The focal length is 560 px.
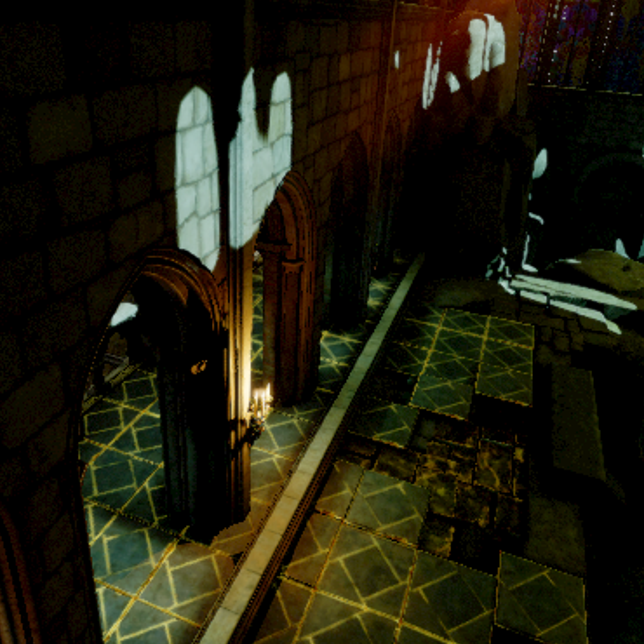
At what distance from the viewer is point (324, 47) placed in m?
7.49

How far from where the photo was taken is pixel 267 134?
6468mm

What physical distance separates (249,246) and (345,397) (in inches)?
198

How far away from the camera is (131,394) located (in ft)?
35.3

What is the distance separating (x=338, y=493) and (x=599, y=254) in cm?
1316

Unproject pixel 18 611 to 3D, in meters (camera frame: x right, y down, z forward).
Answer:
(-2.32, 2.17, 4.72)

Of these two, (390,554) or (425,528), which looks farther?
(425,528)

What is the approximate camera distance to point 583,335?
1427cm

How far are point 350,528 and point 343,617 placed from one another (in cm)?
133

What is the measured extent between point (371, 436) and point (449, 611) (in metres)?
3.18

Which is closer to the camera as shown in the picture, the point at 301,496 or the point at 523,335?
the point at 301,496

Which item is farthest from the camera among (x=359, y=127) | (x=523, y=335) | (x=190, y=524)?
(x=523, y=335)

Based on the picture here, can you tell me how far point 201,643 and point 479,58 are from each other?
15021mm

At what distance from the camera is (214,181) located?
5634mm

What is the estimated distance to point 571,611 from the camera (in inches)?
313

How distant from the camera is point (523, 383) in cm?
1198

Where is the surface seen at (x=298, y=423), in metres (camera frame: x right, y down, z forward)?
(-0.41, 1.72, 10.32)

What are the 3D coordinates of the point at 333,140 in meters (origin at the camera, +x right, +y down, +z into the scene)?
(0.19, -3.00, 8.75)

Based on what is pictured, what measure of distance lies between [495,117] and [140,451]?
1331cm

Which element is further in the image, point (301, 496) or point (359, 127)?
point (359, 127)

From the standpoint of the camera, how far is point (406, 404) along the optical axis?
11545mm

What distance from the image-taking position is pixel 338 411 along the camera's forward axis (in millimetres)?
10431

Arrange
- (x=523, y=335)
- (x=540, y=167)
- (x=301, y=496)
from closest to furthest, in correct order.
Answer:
(x=301, y=496) → (x=523, y=335) → (x=540, y=167)
